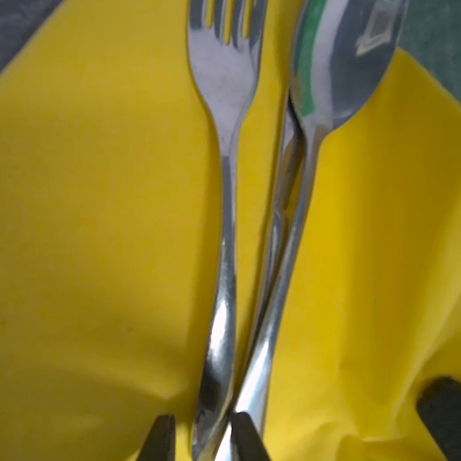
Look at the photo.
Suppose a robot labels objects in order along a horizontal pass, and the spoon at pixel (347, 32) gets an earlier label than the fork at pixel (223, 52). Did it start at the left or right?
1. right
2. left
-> 1.
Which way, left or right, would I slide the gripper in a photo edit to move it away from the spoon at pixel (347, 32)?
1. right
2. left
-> 2.
